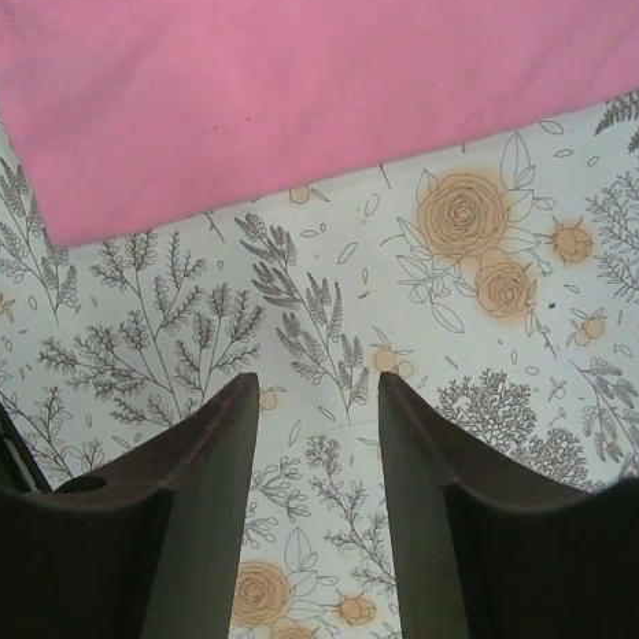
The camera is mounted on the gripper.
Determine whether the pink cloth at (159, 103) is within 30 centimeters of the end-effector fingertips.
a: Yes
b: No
a
